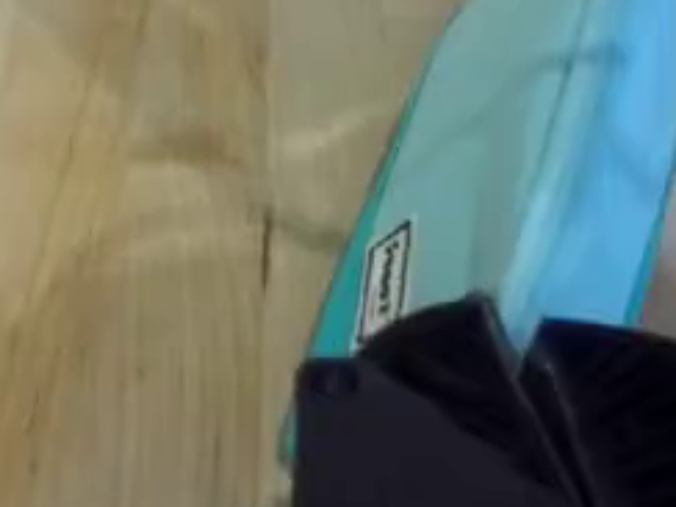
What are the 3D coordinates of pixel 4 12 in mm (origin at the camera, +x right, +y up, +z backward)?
(-122, 88, -361)

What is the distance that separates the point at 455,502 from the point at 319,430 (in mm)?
21

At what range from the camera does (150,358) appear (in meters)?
0.283

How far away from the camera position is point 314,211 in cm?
33.0

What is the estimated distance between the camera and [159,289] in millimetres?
298

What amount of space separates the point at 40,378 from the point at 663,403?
0.186m

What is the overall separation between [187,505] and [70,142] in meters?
0.132

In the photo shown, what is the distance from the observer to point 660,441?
0.128 m

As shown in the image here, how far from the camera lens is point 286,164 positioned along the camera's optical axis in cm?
34.1

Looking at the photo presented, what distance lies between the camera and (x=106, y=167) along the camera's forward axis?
1.065 feet

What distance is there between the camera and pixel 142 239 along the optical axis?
1.013 feet

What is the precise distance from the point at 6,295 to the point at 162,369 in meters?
0.051

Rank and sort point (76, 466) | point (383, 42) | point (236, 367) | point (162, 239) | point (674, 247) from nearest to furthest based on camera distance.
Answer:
point (76, 466) < point (236, 367) < point (162, 239) < point (674, 247) < point (383, 42)

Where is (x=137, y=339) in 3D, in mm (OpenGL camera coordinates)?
(-58, -25, -286)

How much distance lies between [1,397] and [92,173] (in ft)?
0.280

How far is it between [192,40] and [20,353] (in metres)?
0.147

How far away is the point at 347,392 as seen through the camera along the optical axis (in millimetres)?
137

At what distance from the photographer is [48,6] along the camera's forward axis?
36.8 centimetres

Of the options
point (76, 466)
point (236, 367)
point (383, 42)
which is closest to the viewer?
point (76, 466)

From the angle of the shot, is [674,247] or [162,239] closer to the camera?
[162,239]

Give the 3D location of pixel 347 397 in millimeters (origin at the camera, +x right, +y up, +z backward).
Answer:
(1, -19, -136)

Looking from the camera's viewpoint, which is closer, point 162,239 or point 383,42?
point 162,239
